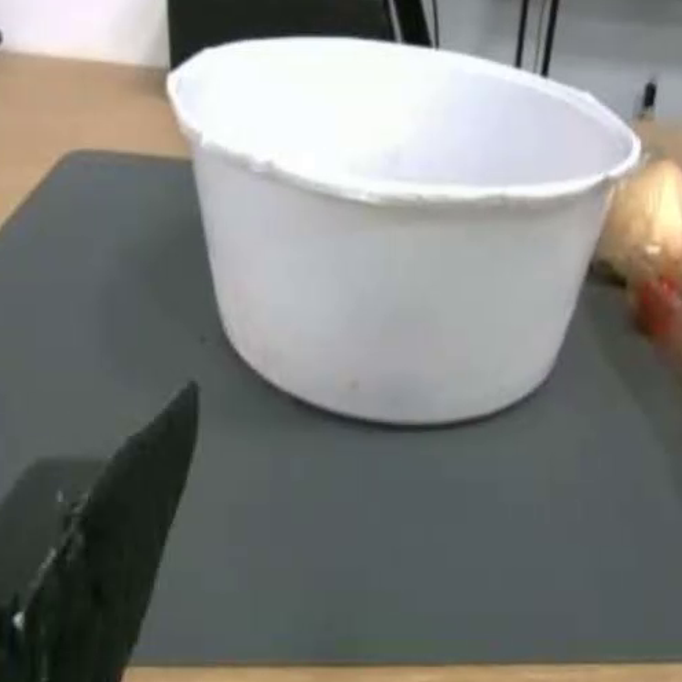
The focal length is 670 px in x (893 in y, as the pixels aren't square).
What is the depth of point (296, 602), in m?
0.239
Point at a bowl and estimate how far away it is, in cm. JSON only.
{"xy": [402, 231], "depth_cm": 26.7}
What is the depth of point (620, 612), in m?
0.251
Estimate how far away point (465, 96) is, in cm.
42.6
